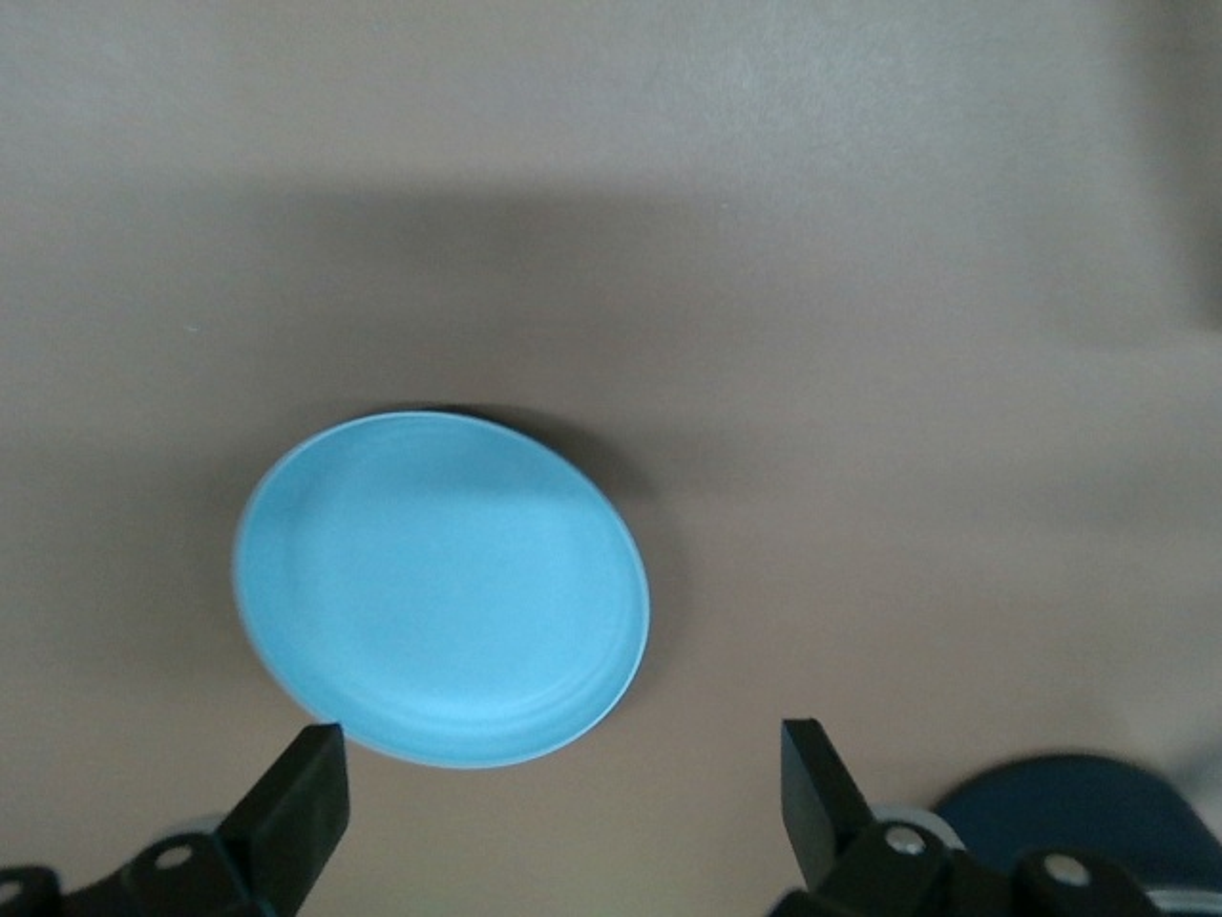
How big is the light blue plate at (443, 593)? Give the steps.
Physical span: about 20.6 cm
Edges: (241, 521), (640, 654)
Apparent span = sqrt((640 - 241)^2 + (654 - 521)^2) = 421 px
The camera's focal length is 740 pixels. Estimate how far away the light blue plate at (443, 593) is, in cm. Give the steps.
Distance = focal length * physical span / apparent span = 740 * 20.6 / 421 = 36.2 cm
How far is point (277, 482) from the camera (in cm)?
35.3
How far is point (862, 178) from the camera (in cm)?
29.2
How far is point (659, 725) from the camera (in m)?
0.405
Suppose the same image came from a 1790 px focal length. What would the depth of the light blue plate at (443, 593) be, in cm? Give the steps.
Distance = focal length * physical span / apparent span = 1790 * 20.6 / 421 = 87.6 cm
